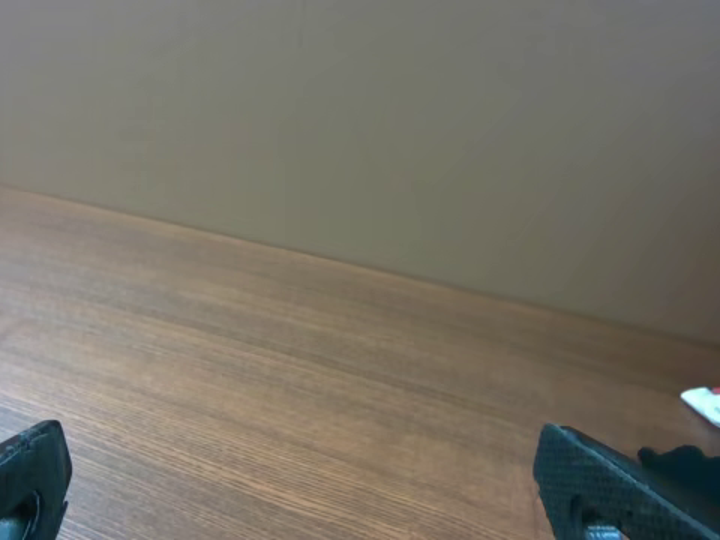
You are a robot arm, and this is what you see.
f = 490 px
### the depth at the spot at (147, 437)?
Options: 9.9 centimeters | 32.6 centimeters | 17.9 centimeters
32.6 centimeters

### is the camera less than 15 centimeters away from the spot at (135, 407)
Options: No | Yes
No

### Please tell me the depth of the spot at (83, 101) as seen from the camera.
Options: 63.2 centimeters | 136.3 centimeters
63.2 centimeters

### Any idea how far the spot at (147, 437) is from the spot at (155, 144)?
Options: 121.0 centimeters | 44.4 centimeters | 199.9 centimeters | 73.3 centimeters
44.4 centimeters

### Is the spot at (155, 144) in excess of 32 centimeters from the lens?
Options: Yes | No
Yes

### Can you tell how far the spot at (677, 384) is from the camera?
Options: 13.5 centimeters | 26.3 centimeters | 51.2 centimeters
51.2 centimeters

